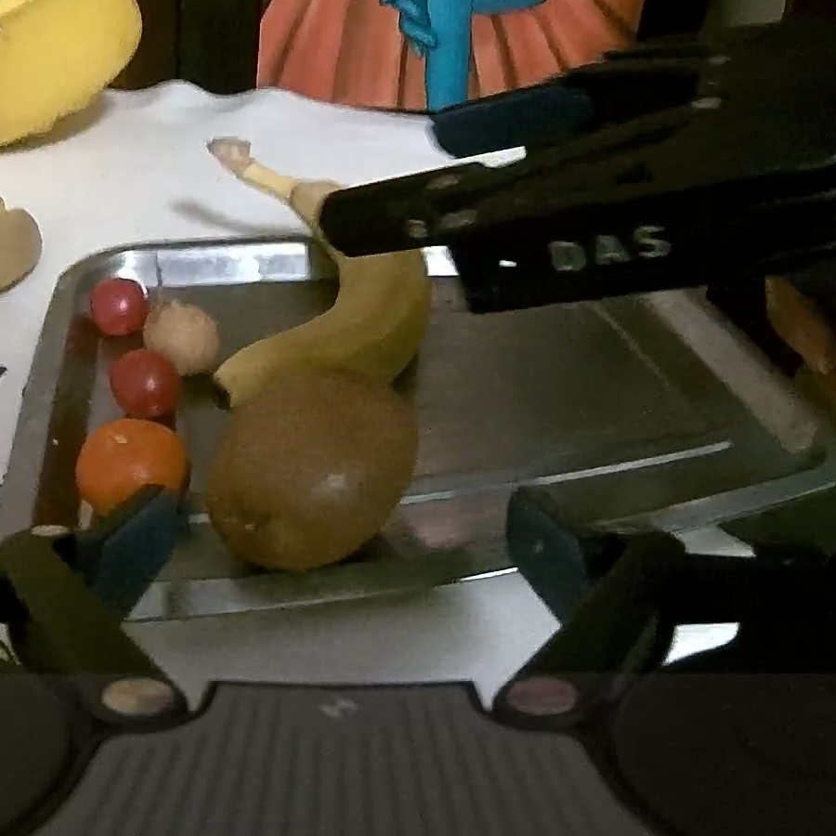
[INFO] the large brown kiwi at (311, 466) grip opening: 4.7 centimeters
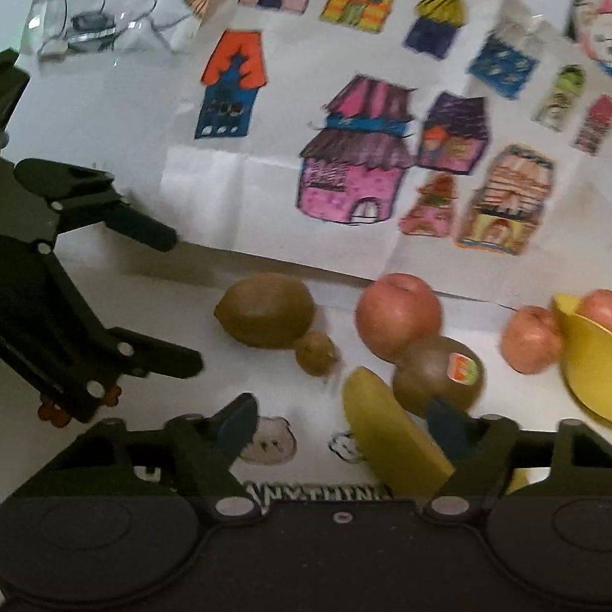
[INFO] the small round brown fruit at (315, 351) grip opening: 2.6 centimeters
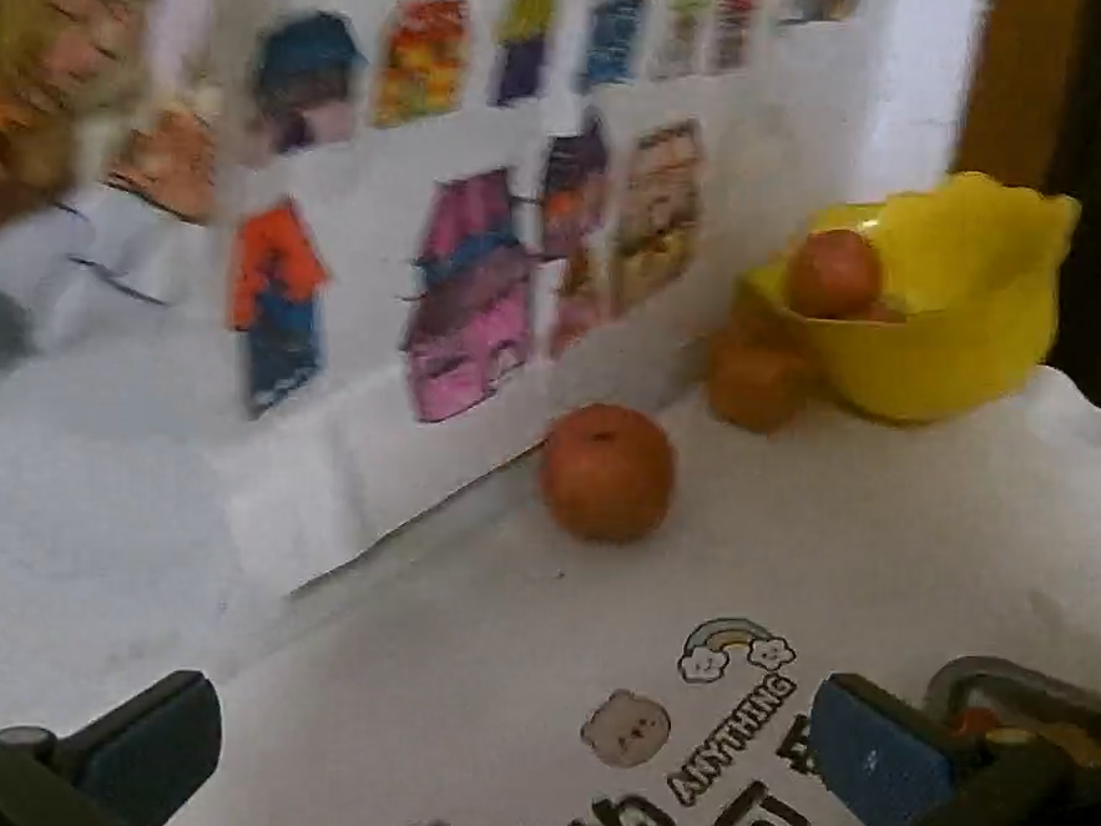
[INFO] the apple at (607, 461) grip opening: 6.6 centimeters
